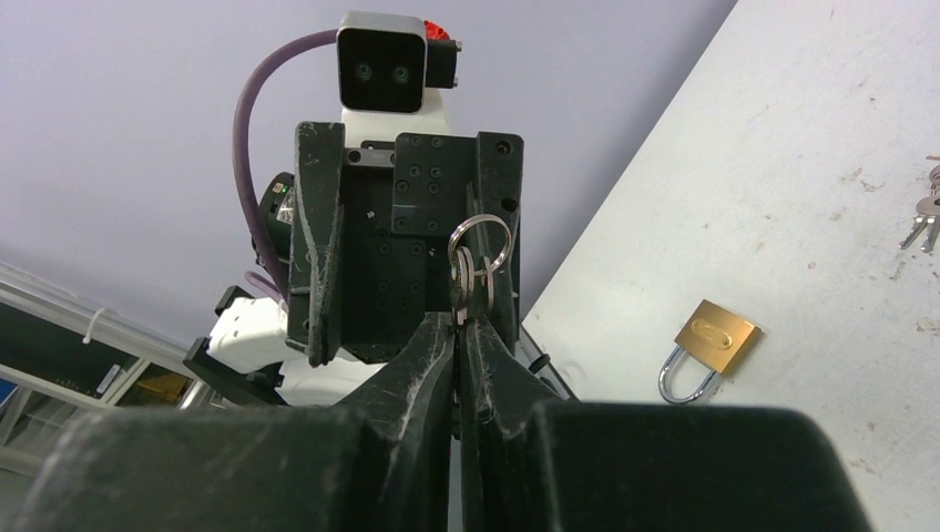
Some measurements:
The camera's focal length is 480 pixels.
- If I tell the robot to shift its gripper rightward in the camera frame, will that help it reach the small silver key seen at (x=928, y=205)?
= yes
- Imagine looking back at the camera from the far side of the scene. Would the small silver key seen at (x=928, y=205) be on your right or left compared to the brass padlock?
= left
- To slide the brass padlock toward the centre of the photo, which side of it should you push on, left or right?
= right
